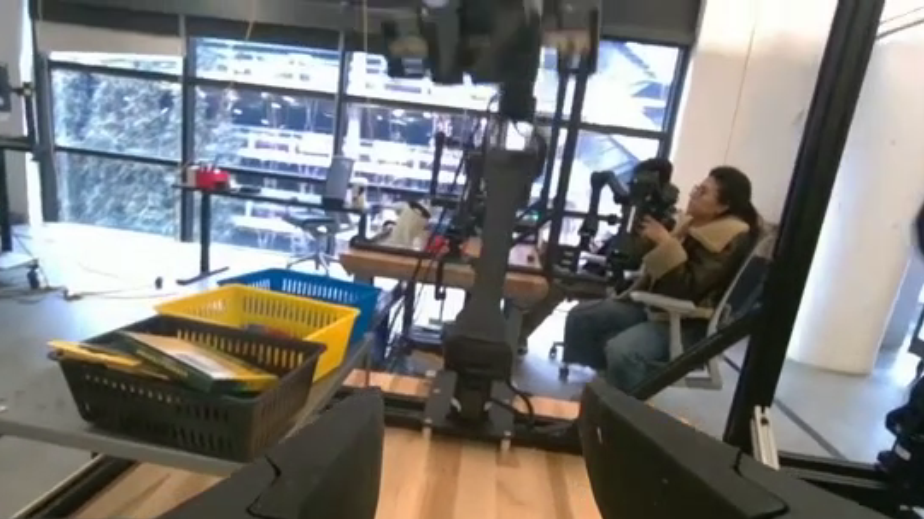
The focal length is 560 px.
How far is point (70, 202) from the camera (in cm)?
461.4
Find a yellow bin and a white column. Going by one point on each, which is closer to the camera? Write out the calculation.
Yellow bin: pixel (236, 306), depth ~ 56.2 cm
White column: pixel (923, 77), depth ~ 340.0 cm
Comparison: 56.2 < 340.0
Answer: yellow bin
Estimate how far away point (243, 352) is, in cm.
43.9
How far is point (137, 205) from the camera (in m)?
4.551
